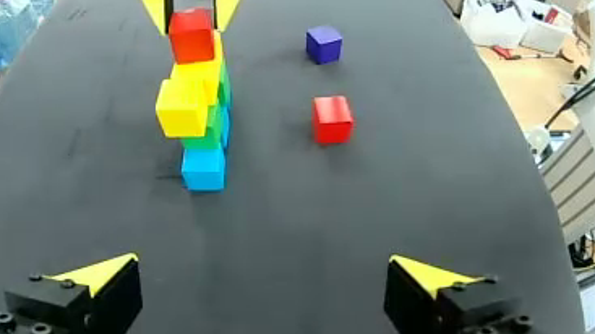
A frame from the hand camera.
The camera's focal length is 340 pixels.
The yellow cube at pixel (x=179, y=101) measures 0.035 m across.
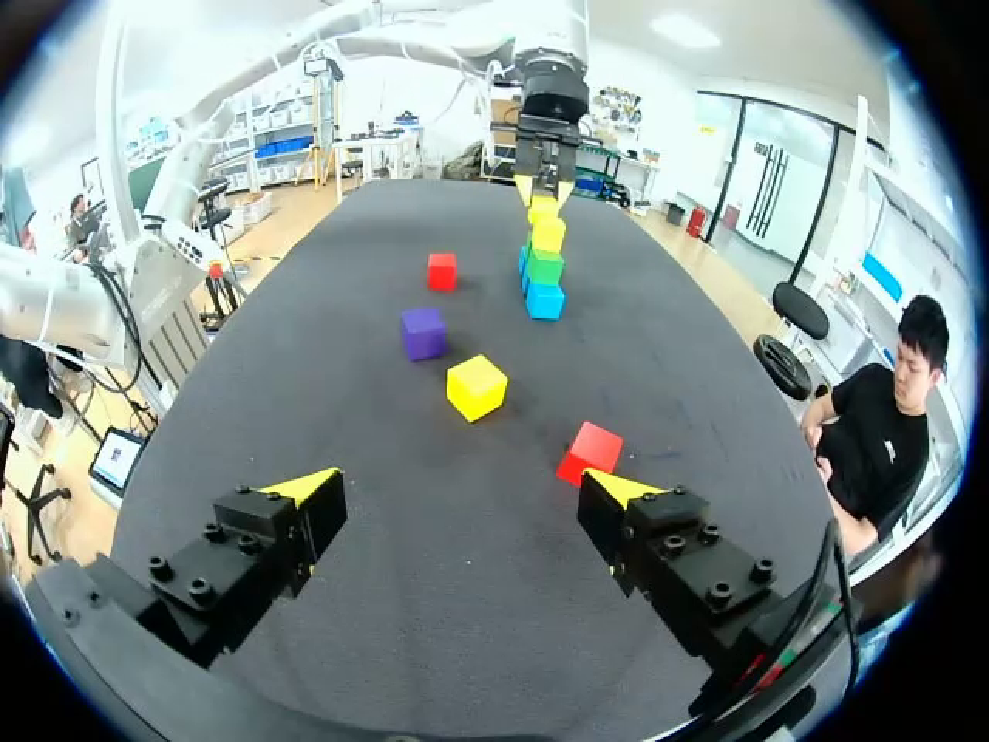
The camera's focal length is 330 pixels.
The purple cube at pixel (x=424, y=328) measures 0.034 m across.
